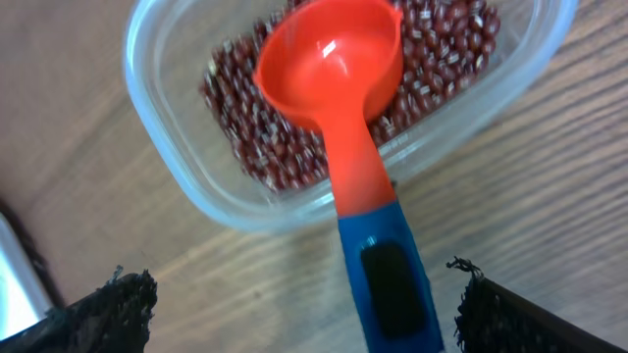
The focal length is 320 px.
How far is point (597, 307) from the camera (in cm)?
16.3
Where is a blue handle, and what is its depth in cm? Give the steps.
Location: (389, 280)
Edge pixels: (352, 293), (424, 275)
Size in pixels = √((424 − 352)² + (293 − 275)²) = 74 px
Actual size ≈ 2.1 cm
Distance from the camera = focal length × actual size / size in pixels = 320 × 2.1 / 74 = 9.1 cm
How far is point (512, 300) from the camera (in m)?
0.074
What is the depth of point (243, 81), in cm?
16.6
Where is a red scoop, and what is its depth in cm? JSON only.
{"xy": [330, 67], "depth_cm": 15.6}
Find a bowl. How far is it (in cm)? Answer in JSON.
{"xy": [178, 27], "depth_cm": 13.8}
